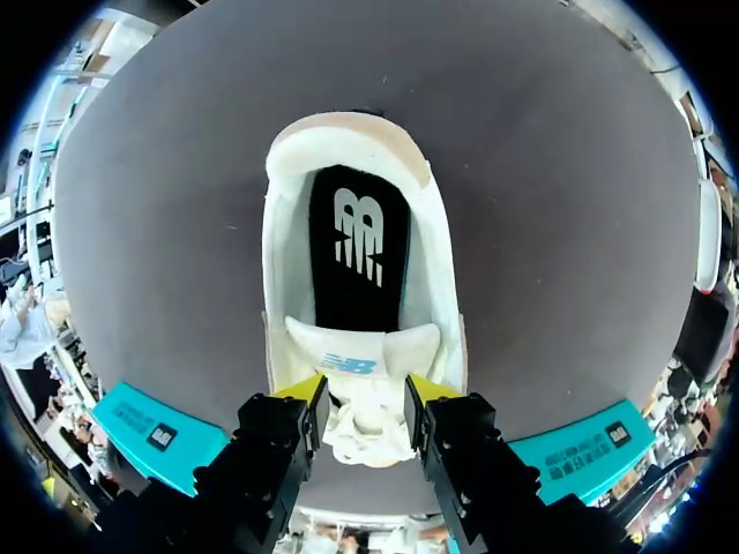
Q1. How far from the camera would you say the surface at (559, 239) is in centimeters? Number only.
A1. 16.8

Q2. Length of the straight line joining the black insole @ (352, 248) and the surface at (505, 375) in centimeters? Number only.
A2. 20.7

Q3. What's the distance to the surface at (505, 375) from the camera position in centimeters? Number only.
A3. 21.5

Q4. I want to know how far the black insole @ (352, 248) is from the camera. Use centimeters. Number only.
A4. 14.4

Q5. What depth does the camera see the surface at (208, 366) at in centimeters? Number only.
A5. 24.5

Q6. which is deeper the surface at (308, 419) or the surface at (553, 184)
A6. surface at (553, 184)

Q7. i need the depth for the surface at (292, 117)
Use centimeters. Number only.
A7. 15.5

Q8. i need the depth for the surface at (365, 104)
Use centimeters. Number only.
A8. 14.9

